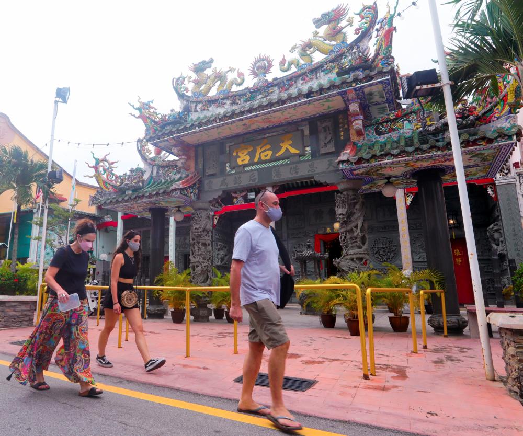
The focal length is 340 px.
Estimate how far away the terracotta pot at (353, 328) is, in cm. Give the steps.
Edge pixels: (352, 318), (352, 335)
True size ≈ 37.1 cm
Apparent size = 335 − 318 = 17 px
Depth = focal length × true size / apparent size = 340 × 37.1 / 17 = 742.0 cm
